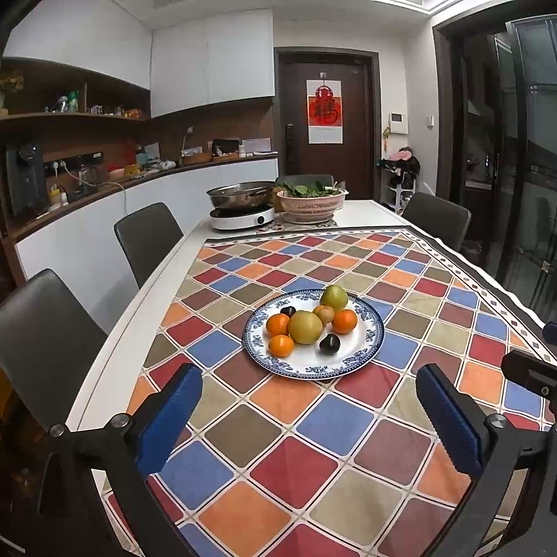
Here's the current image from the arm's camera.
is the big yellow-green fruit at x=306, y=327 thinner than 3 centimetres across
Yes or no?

No.

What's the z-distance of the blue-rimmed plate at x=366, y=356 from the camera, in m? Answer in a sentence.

In this image, the depth of the blue-rimmed plate at x=366, y=356 is roughly 0.352 metres.

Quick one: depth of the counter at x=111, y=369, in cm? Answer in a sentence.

From the viewpoint of this photo, the counter at x=111, y=369 is 33.6 centimetres away.

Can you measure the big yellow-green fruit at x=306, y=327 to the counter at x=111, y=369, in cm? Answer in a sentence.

Between the big yellow-green fruit at x=306, y=327 and the counter at x=111, y=369, the distance is 33.9 centimetres.

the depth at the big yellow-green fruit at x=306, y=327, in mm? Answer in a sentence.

From where the picture was taken, the big yellow-green fruit at x=306, y=327 is about 372 millimetres away.

